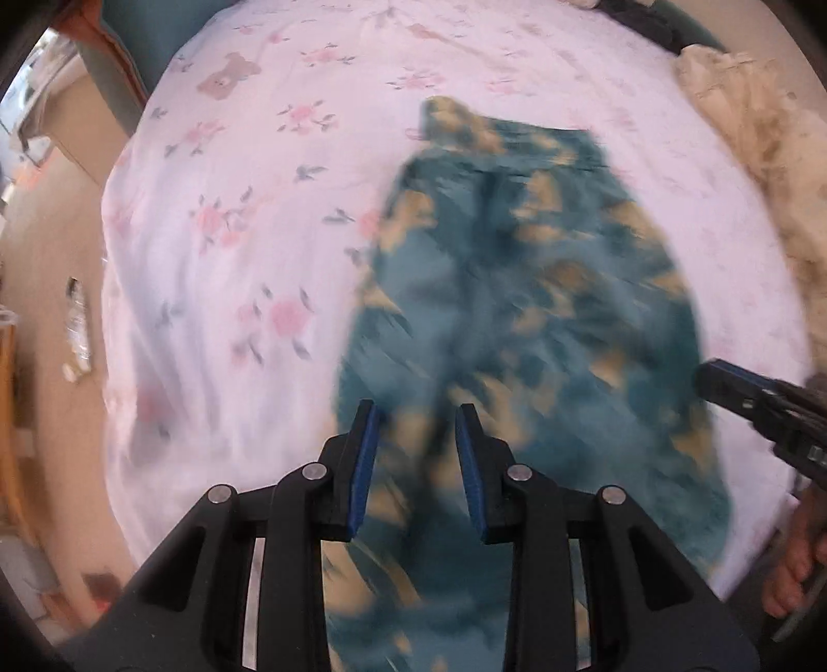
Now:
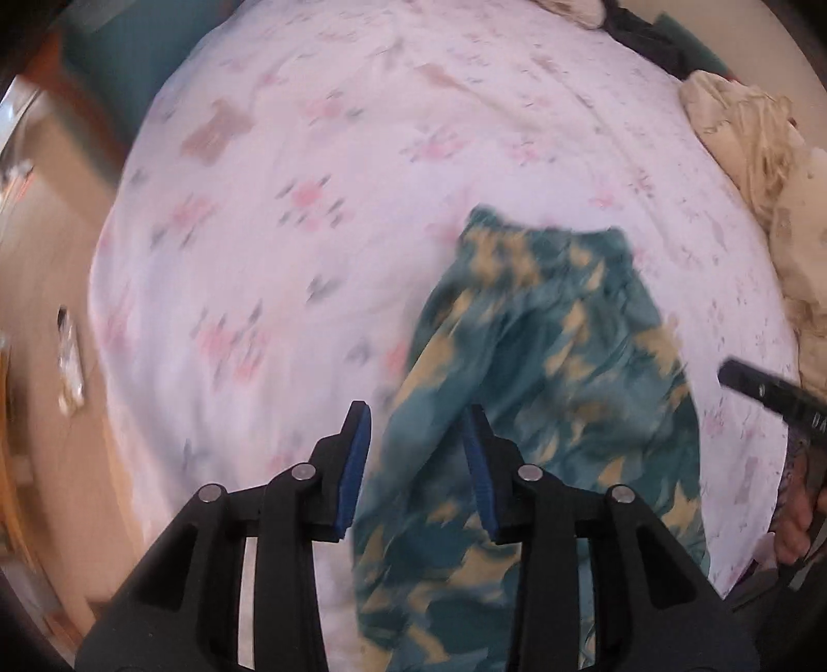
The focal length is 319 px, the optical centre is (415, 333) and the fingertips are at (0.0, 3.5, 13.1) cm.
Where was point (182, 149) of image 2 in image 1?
[197, 89]
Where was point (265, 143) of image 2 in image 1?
[269, 81]
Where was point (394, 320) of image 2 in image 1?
[370, 191]
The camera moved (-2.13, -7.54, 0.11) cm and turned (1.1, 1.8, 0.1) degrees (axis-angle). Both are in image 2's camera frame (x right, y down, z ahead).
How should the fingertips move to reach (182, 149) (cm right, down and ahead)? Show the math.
Same point in image 1: (197, 89)
Lens distortion: too large to triangulate
Depth ~ 17.3 cm
Right of the camera ~ -18.8 cm
Down from the camera ~ -14.9 cm
Offset = (right, down, depth) - fingertips = (-18.8, -14.9, 17.3) - (0.0, 3.5, 13.1) = (-18.8, -18.4, 4.2) cm
Between the fingers? no
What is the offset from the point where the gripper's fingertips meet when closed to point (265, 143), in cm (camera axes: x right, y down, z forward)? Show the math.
Same point in image 1: (269, 81)
Lens distortion: too large to triangulate
Depth ~ 19.6 cm
Right of the camera ~ -11.6 cm
Down from the camera ~ -14.7 cm
Offset = (right, down, depth) - fingertips = (-11.6, -14.7, 19.6) - (0.0, 3.5, 13.1) = (-11.6, -18.2, 6.5) cm
Between the fingers? no
